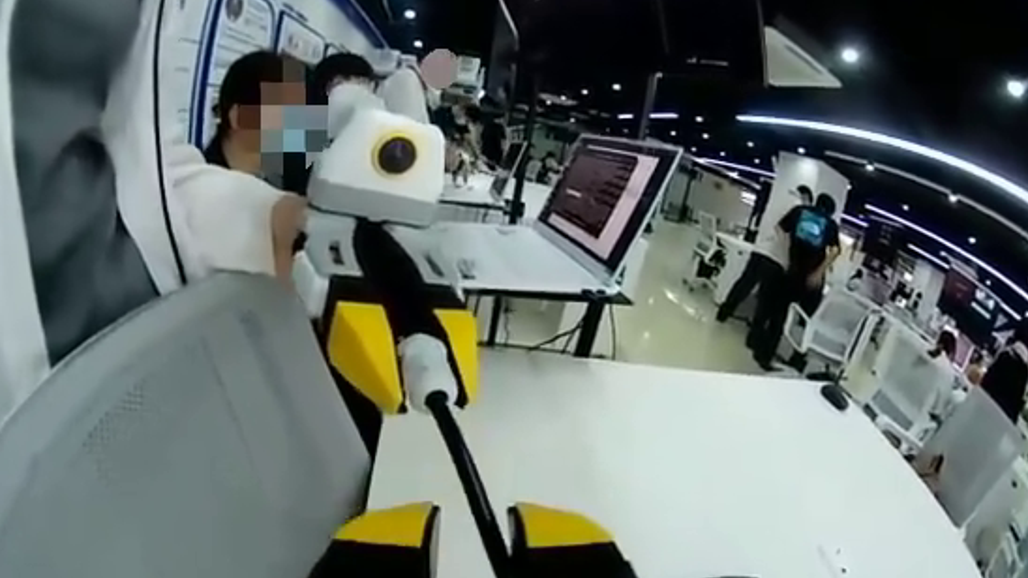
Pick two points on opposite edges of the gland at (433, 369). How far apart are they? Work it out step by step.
Real span ≈ 2.0 cm
Edge pixels: (401, 375), (451, 367)
Apparent span = √((451 − 401)² + (375 − 367)²) = 51 px
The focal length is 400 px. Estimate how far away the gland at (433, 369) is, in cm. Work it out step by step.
Distance from the camera = focal length × real span / apparent span = 400 × 2.0 / 51 = 15.7 cm
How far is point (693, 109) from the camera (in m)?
4.07
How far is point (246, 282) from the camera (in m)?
0.27
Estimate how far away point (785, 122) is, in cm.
307.4
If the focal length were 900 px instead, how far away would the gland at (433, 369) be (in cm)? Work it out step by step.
Distance from the camera = focal length × real span / apparent span = 900 × 2.0 / 51 = 35.3 cm
